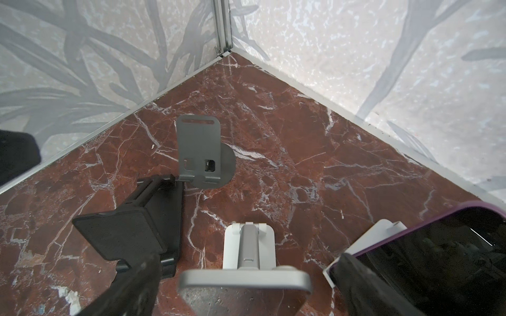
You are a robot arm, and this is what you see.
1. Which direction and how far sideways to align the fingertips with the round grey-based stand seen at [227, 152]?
0.029 metres left.
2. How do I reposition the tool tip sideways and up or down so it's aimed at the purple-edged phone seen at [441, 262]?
0.140 metres right and 0.031 metres down.
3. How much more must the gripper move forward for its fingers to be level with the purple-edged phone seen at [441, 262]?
0.019 metres.
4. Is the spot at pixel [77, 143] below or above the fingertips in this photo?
Above.
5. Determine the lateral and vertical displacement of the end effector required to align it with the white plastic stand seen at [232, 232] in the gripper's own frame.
0.015 metres left and 0.090 metres down.
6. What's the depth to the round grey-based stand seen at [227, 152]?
0.309 metres.
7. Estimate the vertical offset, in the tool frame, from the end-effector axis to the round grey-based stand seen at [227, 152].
0.041 metres down.
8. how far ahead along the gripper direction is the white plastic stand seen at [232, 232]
0.100 metres.
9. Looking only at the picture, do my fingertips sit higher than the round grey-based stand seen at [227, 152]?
No.
